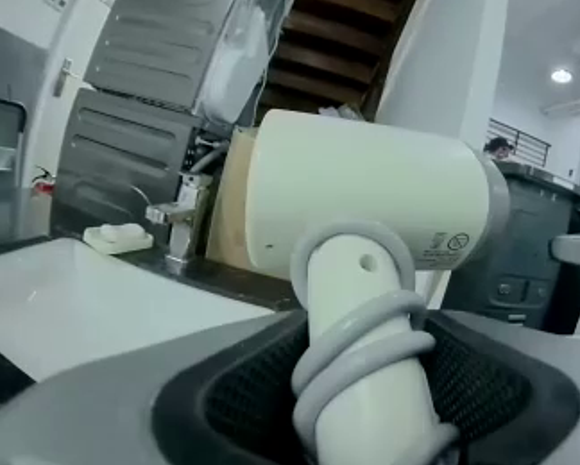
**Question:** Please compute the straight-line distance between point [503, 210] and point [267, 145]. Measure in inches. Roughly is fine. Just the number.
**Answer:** 5

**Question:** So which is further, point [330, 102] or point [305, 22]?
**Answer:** point [330, 102]

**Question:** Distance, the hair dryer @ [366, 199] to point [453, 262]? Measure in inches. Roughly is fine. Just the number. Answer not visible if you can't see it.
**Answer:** 2

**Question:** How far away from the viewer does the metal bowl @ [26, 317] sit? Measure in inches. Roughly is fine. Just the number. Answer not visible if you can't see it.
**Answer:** not visible

